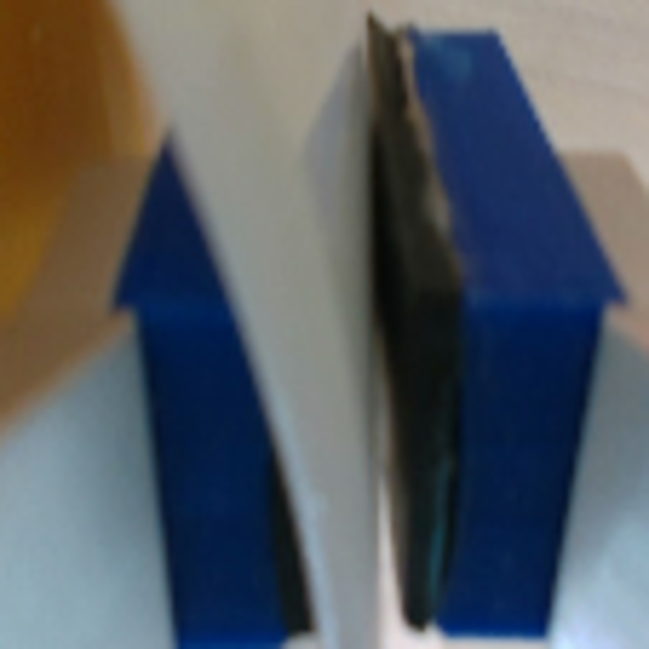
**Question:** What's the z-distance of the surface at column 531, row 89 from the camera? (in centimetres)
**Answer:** 14.6 centimetres

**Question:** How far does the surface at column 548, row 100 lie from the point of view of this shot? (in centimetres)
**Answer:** 14.6 centimetres

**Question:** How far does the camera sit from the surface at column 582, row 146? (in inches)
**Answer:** 5.9 inches

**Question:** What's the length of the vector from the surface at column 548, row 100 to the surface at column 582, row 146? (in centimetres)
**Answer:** 1.1 centimetres

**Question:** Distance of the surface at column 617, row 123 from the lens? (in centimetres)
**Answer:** 14.9 centimetres

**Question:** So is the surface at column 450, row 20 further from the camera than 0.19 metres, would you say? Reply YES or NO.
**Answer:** NO

